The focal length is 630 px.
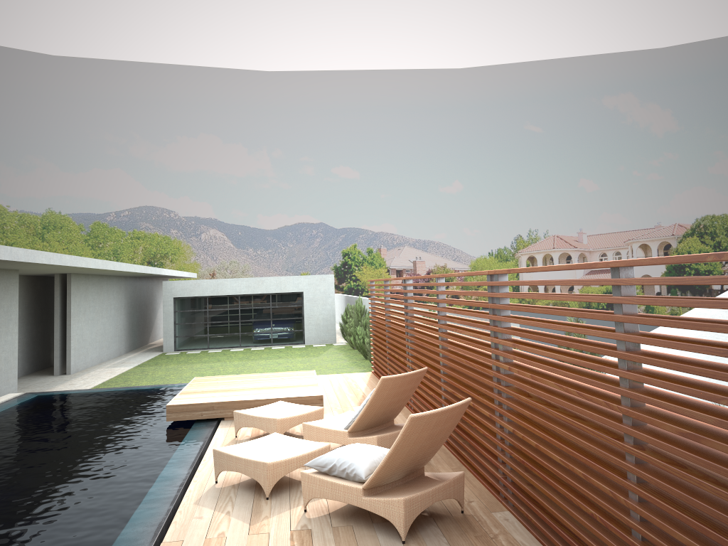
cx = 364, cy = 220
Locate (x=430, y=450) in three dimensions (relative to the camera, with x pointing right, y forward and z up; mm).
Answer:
(481, 4544, -1664)

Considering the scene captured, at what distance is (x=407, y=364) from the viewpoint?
8.24 m

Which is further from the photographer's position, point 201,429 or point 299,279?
point 299,279

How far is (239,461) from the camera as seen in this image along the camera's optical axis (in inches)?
207

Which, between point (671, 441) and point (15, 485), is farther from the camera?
point (15, 485)

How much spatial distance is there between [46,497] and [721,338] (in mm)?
10550

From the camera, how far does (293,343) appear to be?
999 inches

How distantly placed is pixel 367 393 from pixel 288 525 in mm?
5222

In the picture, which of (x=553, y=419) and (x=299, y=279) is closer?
(x=553, y=419)

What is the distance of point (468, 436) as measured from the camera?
18.3 ft

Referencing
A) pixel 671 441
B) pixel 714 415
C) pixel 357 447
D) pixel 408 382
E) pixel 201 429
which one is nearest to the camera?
pixel 714 415

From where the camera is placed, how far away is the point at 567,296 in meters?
3.48

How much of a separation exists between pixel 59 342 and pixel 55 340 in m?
0.12

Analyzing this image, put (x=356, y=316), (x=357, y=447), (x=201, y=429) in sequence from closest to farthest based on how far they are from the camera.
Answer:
(x=357, y=447), (x=201, y=429), (x=356, y=316)

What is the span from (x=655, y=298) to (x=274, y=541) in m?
2.99

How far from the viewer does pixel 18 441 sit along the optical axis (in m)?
7.44

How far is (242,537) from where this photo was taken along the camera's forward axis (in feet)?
14.0

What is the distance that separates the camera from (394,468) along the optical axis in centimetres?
433

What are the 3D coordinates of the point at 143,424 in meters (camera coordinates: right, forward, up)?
(-2.84, 8.11, -2.63)

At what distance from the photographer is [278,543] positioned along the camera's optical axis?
13.6 feet

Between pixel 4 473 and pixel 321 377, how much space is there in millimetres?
6081

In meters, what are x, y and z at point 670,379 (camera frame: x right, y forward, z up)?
(1.29, 2.65, -0.67)

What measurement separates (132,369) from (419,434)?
56.4ft
